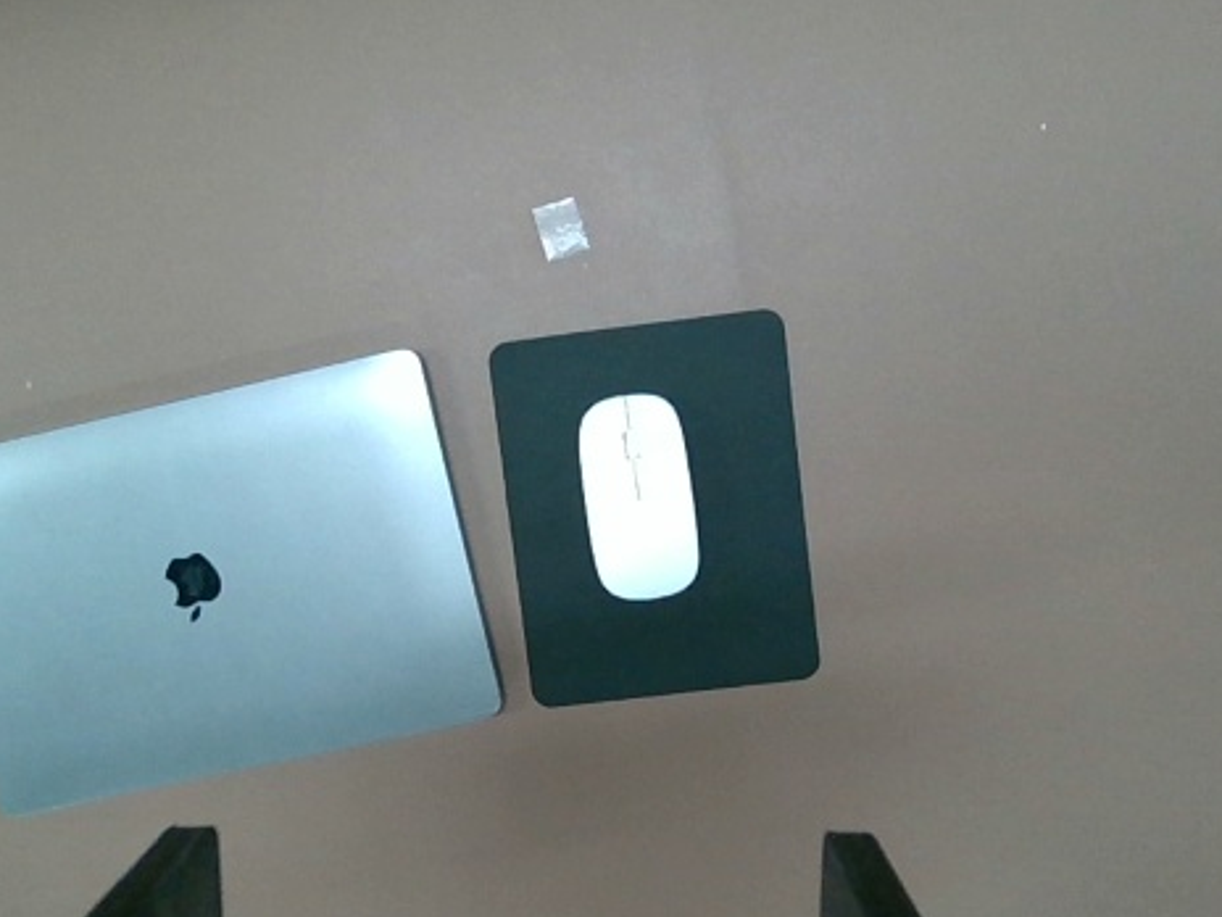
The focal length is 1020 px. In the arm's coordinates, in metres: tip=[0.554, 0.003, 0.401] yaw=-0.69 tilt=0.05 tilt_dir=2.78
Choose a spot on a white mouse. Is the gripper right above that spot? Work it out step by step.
White mouse: pixel (636, 470)
Going straight down, the gripper lands at: (608, 503)
Offset right in the image ≈ 0.016 m
Offset up in the image ≈ 0.018 m
Image right, in the arm's axes = (cos(yaw), sin(yaw)) = (cos(-0.69), sin(-0.69)) = (0.771, -0.637)
Image up, in the arm's axes = (-sin(yaw), cos(yaw)) = (0.637, 0.771)
Move = offset right · image right + offset up · image up = 0.016 · (0.771, -0.637) + 0.018 · (0.637, 0.771) = (0.024, 0.004) m
Goal = tip + move = (0.554, 0.003) + (0.024, 0.004) = (0.578, 0.007) m
Distance to move = √(0.024² + 0.004²) = 0.024 m
Lined up (within 0.02 m)? 0.024 ≥ 0.02, so no
